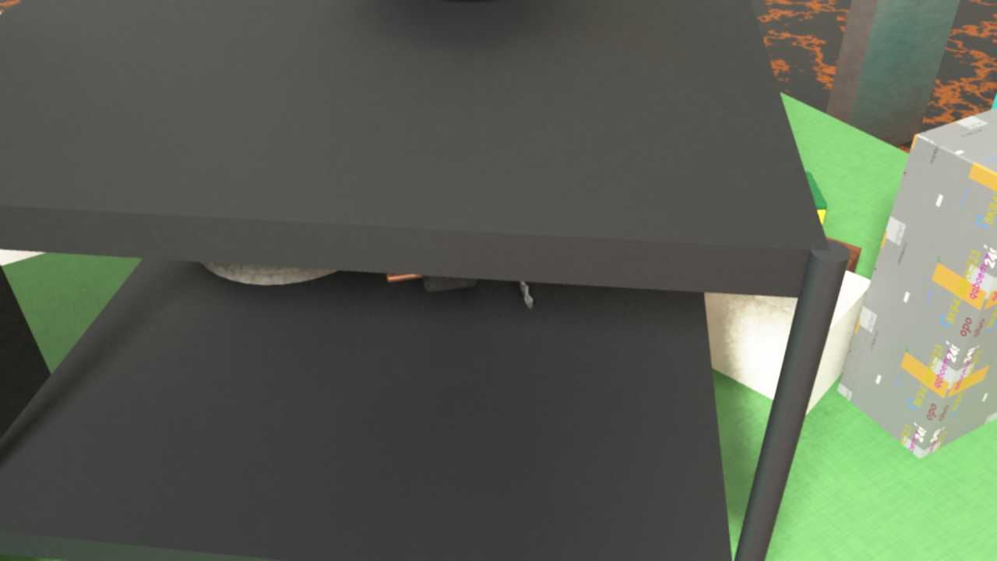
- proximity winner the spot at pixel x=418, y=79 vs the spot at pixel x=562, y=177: the spot at pixel x=562, y=177
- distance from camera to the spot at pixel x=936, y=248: 475 mm
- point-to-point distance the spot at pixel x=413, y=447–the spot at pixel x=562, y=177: 158 mm
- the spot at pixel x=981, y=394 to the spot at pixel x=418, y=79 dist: 431 mm
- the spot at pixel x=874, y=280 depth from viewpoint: 523 mm
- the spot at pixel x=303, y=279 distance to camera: 431 mm
